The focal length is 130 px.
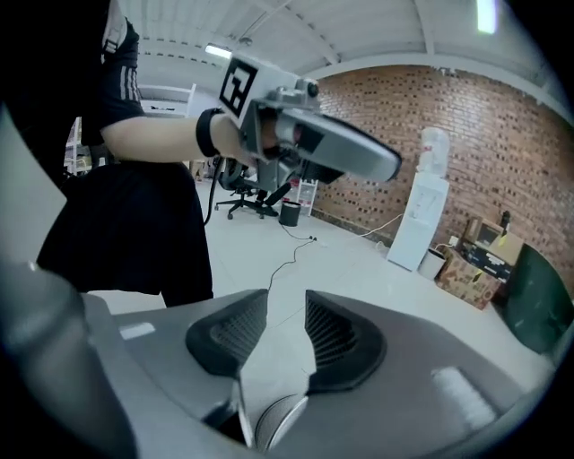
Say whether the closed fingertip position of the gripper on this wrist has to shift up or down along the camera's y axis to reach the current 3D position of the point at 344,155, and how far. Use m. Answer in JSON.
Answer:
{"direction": "up", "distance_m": 0.104}

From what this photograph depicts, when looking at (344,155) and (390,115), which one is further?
(390,115)

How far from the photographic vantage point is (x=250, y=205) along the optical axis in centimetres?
170.4

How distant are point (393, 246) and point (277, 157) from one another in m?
1.368

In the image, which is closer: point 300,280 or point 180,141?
point 180,141

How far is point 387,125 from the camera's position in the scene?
1.192m

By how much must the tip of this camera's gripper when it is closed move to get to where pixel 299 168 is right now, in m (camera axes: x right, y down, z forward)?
(0.021, -0.120, 0.048)

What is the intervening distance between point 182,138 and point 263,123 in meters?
0.151

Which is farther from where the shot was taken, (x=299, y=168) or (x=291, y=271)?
(x=291, y=271)

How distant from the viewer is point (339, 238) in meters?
1.455

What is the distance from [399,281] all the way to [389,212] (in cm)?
87.2

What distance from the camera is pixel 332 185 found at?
6.172ft

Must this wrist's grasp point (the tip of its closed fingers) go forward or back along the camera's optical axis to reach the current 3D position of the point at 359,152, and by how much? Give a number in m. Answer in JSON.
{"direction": "back", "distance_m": 0.023}

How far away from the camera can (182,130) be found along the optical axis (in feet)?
0.488

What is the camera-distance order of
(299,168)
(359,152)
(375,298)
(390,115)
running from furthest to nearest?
1. (390,115)
2. (375,298)
3. (299,168)
4. (359,152)

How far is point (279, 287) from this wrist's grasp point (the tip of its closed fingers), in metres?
0.626

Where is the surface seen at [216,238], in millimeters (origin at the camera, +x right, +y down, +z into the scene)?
(-568, 109, 1015)

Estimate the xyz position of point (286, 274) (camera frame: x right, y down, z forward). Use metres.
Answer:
(-0.003, 0.298, 0.771)

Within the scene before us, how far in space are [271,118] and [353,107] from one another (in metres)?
2.242

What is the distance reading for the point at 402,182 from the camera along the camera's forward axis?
1217 mm

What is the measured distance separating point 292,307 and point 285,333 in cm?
13.4

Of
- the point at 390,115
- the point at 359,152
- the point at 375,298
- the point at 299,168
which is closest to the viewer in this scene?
the point at 359,152

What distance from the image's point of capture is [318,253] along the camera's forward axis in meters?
1.069

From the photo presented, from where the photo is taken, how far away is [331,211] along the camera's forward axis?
76.21 inches

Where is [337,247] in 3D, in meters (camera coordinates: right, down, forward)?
(0.474, 0.220, 1.213)

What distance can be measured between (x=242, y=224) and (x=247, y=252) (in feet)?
1.691

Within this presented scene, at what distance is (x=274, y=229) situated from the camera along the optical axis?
140.4 centimetres
